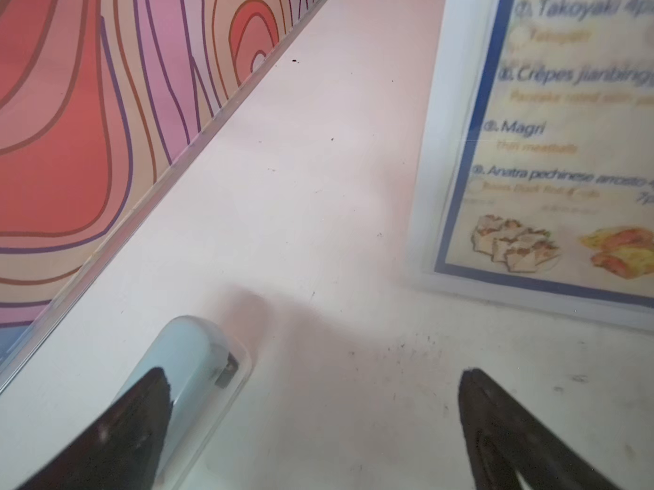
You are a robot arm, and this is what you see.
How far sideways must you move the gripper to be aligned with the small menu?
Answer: right: 10.7 centimeters
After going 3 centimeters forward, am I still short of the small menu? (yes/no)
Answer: yes
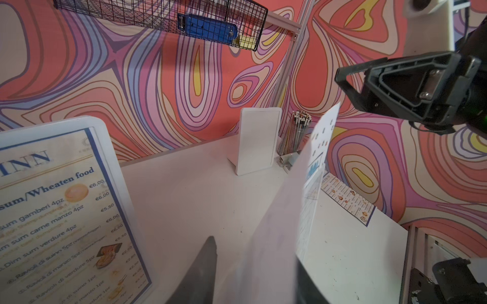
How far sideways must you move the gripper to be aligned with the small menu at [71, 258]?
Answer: left: 19.2 centimeters
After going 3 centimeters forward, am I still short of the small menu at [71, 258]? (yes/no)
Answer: yes
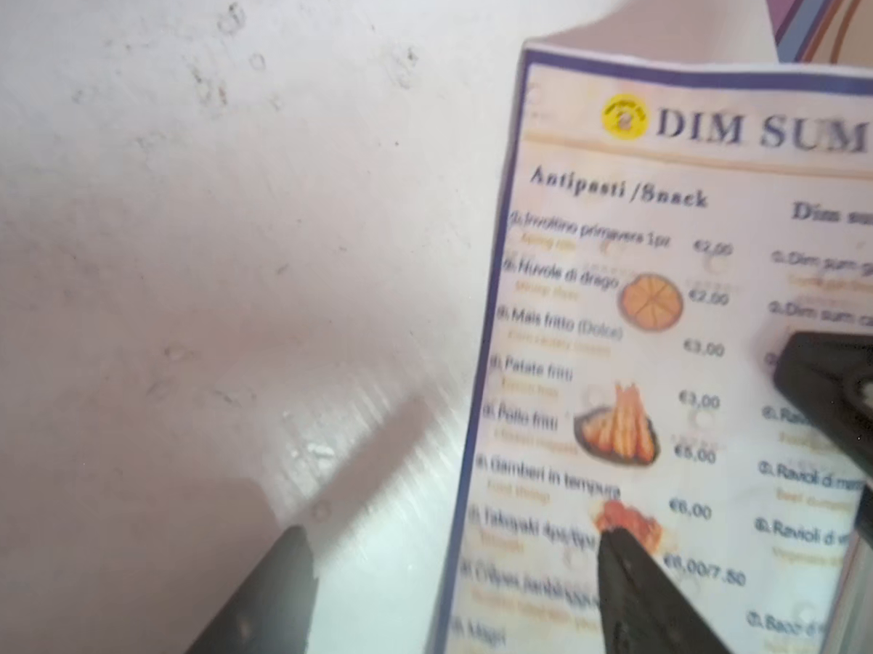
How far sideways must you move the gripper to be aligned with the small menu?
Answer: right: 7.8 centimeters
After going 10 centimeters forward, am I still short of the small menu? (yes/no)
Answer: no
